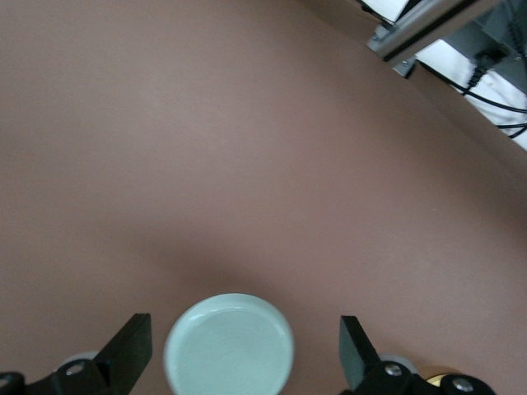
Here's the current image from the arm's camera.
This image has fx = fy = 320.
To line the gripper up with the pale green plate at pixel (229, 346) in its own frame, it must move 16.3 centimeters down.
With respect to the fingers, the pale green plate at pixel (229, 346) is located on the left.
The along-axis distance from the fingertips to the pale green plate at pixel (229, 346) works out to 26.4 centimeters.
